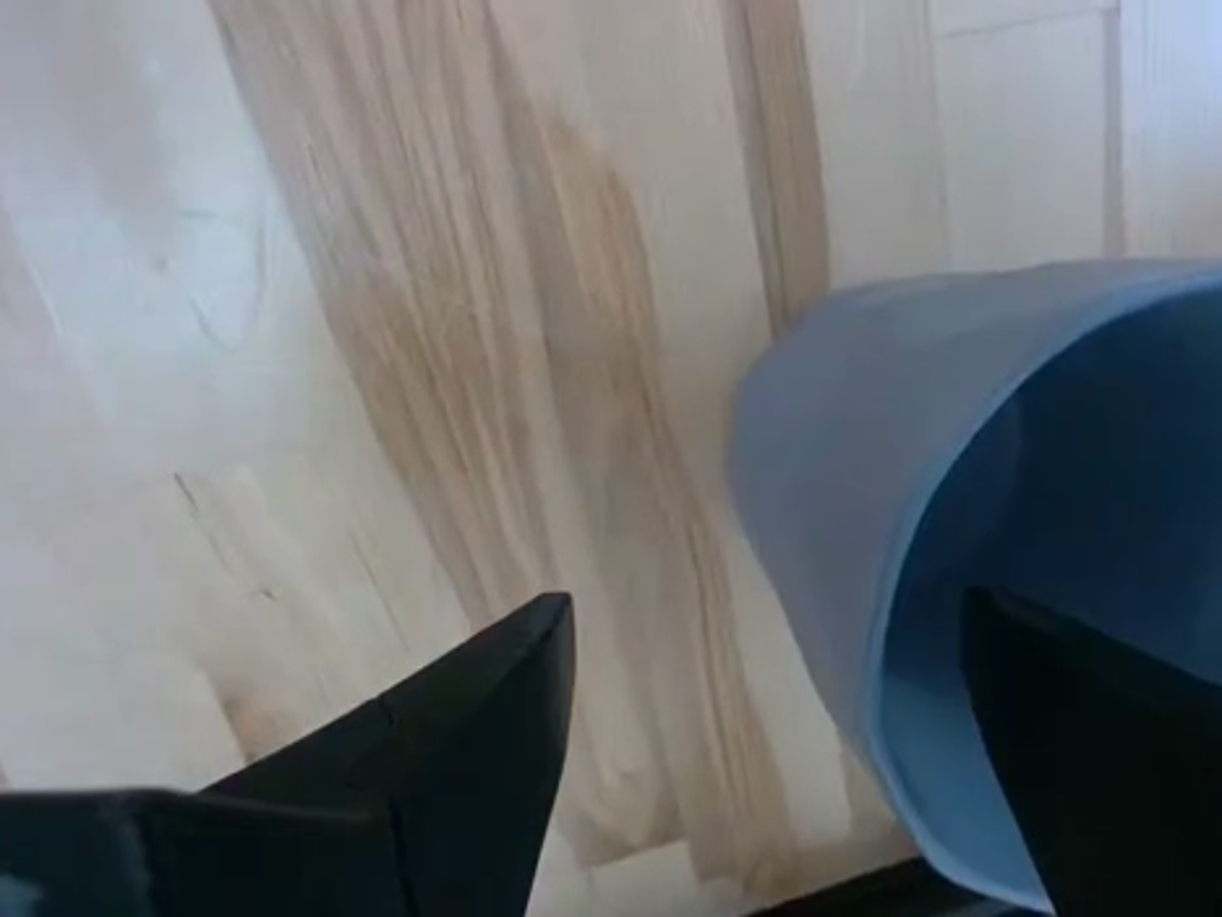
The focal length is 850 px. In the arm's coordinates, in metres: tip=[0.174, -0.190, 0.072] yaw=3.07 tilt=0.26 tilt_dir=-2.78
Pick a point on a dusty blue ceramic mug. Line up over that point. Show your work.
Dusty blue ceramic mug: pixel (1158, 442)
Going straight down, the gripper lands at: (645, 478)
Offset right in the picture ≈ 0.086 m
Offset up in the picture ≈ 0.014 m
Picture right, in the arm's axes = (cos(yaw), sin(yaw)) = (cos(3.07), sin(3.07)) = (-0.997, 0.072)
Picture up, in the arm's axes = (-sin(yaw), cos(yaw)) = (-0.072, -0.997)
Move = offset right × picture right + offset up × picture up = 0.086 × (-0.997, 0.072) + 0.014 × (-0.072, -0.997) = (-0.087, -0.008) m
Target = tip + move = (0.174, -0.190) + (-0.087, -0.008) = (0.087, -0.198) m
Distance to move = √((-0.087)² + (-0.008)²) = 0.087 m
Lined up already (within 0.02 m)? 0.087 ≥ 0.02, so no
